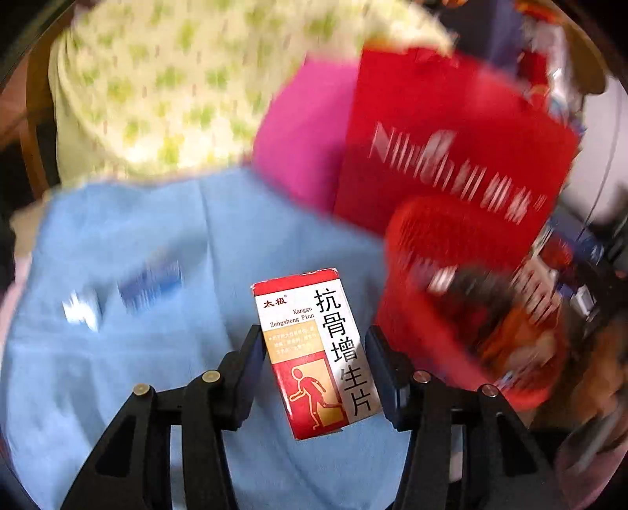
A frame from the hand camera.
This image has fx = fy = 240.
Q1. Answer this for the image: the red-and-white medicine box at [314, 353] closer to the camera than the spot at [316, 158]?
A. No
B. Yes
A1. B

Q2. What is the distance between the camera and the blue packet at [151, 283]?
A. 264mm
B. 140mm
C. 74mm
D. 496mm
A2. A

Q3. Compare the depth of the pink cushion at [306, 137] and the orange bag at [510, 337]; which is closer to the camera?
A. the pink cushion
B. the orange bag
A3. B

